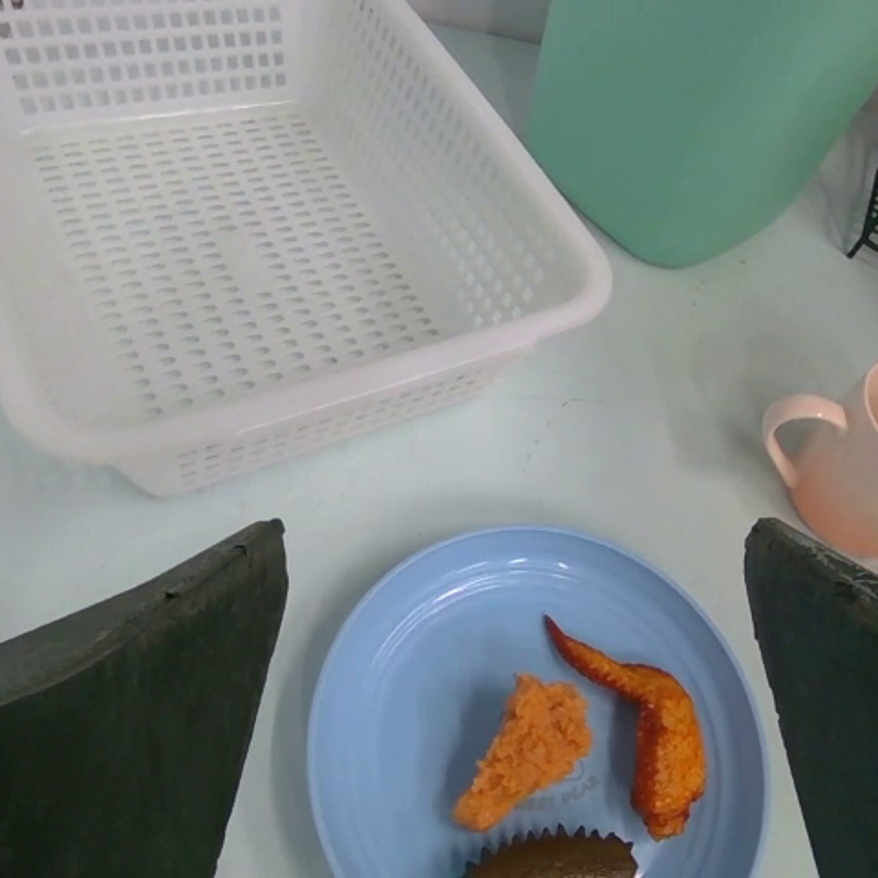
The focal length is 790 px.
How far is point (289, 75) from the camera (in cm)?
54.0
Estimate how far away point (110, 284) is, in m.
0.432
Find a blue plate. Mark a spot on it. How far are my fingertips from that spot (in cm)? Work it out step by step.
Where the fingertips would meet: at (514, 541), depth: about 14.9 cm
Blue plate: at (417, 695), depth: about 34.5 cm
Forward = object depth - fingertip depth = 34.5 - 14.9 = 19.6 cm
Right of the fingertips: about -4.5 cm
Down from the fingertips: about 9.3 cm
Distance = sqrt(forward^2 + right^2 + down^2) = sqrt(19.6^2 + (-4.5)^2 + 9.3^2) = 22.2 cm
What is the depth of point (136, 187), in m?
0.477
